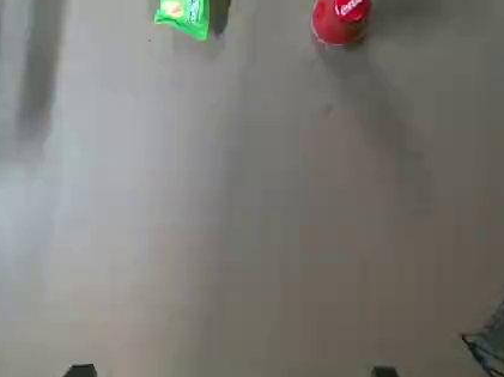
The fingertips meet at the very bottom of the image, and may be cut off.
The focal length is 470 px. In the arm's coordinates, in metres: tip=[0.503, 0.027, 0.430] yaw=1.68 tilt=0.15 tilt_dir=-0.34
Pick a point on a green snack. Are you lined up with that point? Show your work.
Green snack: pixel (184, 2)
Going straight down, the gripper lands at: (279, 164)
Offset right in the image ≈ -0.099 m
Offset up in the image ≈ 0.180 m
Image right, in the arm's axes = (cos(yaw), sin(yaw)) = (cos(1.68), sin(1.68)) = (-0.109, 0.994)
Image up, in the arm's axes = (-sin(yaw), cos(yaw)) = (-0.994, -0.109)
Move = offset right × image right + offset up × image up = -0.099 × (-0.109, 0.994) + 0.180 × (-0.994, -0.109) = (-0.168, -0.118) m
Target = tip + move = (0.503, 0.027) + (-0.168, -0.118) = (0.335, -0.091) m
Distance to move = √((-0.168)² + (-0.118)²) = 0.205 m
Lined up (within 0.02 m)? 0.205 ≥ 0.02, so no
